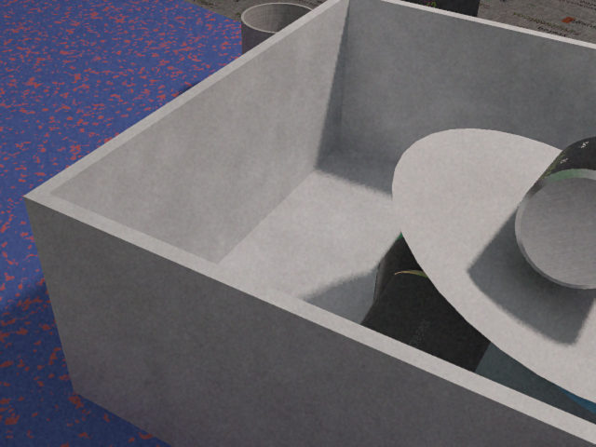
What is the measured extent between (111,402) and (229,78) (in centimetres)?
24.6

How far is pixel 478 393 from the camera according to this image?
0.977 ft

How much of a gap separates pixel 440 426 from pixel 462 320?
0.111 metres

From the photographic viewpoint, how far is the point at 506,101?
2.110 feet

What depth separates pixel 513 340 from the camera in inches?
15.63

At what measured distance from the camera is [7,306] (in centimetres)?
56.7

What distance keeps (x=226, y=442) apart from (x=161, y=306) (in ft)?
0.336

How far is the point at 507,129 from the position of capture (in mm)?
657

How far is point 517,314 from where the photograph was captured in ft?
1.413

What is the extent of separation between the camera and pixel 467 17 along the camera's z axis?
626 mm

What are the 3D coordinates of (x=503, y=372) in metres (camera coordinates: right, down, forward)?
(0.151, 0.110, 0.523)

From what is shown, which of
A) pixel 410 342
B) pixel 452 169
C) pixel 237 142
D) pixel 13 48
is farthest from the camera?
pixel 13 48

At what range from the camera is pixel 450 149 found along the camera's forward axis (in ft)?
1.701

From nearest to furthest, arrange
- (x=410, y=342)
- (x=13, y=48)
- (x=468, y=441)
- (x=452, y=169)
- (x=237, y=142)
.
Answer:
(x=468, y=441) → (x=410, y=342) → (x=452, y=169) → (x=237, y=142) → (x=13, y=48)

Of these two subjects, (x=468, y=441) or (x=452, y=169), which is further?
(x=452, y=169)

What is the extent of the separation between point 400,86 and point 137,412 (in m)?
0.397

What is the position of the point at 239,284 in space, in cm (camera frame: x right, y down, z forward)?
(-2.8, 3.0, 34.6)

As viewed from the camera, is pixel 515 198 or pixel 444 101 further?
pixel 444 101

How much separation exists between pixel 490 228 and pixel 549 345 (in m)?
0.099

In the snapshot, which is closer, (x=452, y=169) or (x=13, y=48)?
(x=452, y=169)

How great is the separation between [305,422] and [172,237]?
209mm

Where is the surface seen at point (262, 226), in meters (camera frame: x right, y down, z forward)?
(-0.033, 0.003, 0.653)

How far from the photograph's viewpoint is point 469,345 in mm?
423
